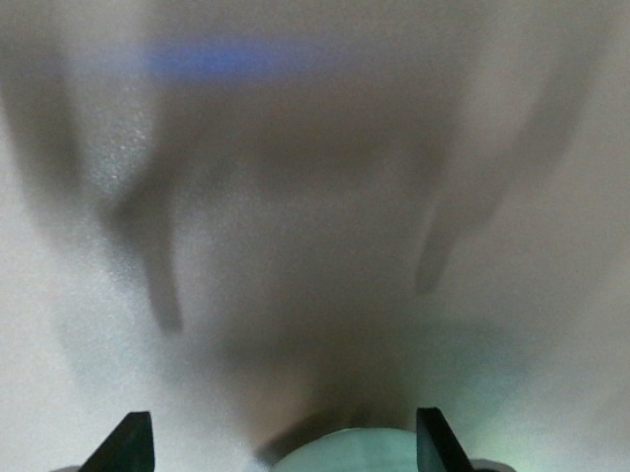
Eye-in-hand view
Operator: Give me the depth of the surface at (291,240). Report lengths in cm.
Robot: ~15.0 cm
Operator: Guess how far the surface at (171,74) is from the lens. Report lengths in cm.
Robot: ~11.2 cm
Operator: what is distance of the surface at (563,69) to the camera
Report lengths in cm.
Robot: ~12.8 cm
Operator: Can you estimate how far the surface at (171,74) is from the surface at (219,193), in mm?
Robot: ~36 mm
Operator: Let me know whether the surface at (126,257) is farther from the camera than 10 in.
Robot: nope
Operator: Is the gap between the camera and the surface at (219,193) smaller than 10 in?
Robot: yep
